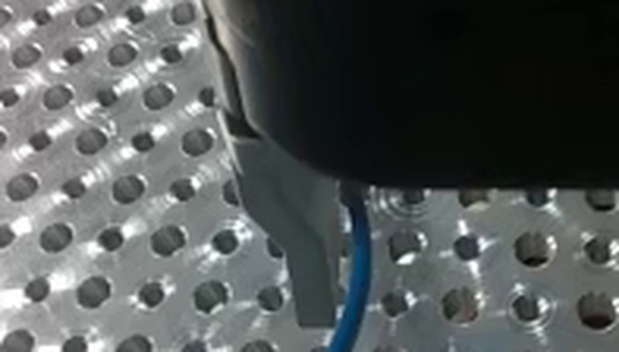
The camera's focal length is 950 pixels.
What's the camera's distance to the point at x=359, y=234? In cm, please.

20.9 cm

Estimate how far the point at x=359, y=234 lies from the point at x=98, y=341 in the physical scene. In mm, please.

63 mm

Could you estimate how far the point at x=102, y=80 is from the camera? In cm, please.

26.4 cm

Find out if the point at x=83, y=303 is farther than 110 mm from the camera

yes

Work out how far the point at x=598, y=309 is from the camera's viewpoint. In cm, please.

19.2 cm

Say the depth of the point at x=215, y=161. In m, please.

0.238 m

